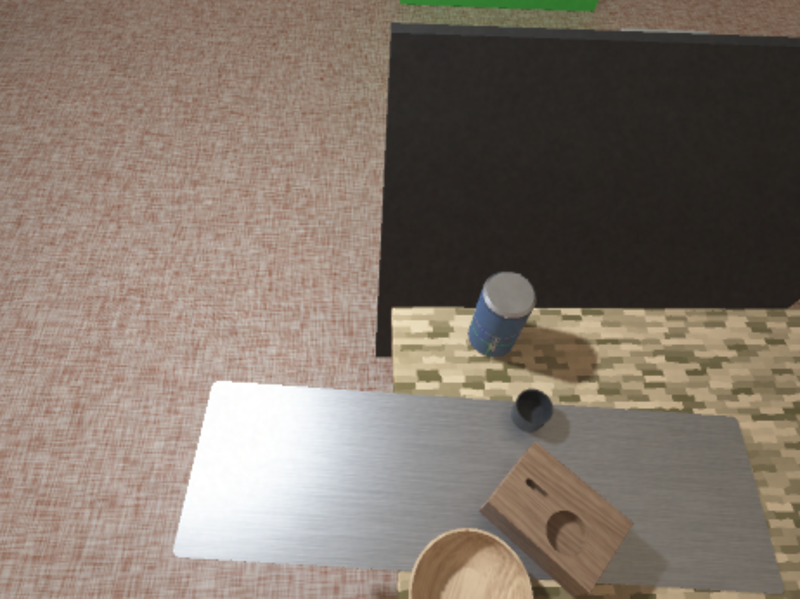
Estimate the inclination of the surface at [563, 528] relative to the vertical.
About 90°

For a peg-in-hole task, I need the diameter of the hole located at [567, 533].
About 4.5 cm

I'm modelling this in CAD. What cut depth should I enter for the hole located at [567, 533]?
About 1.8 cm

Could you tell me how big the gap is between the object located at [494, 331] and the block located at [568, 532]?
About 13.2 cm

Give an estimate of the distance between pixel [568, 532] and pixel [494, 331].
About 24.1 cm

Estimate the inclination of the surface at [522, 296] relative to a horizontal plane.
About 1°

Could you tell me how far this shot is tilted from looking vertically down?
About 30°

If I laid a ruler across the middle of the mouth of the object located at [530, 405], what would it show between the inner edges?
About 4.4 cm

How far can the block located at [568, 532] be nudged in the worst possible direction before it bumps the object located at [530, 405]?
About 2.8 cm

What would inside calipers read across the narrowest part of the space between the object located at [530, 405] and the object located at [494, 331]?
About 6.2 cm

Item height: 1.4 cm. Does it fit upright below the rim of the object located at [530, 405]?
Yes

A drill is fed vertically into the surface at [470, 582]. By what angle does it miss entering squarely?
About 0°

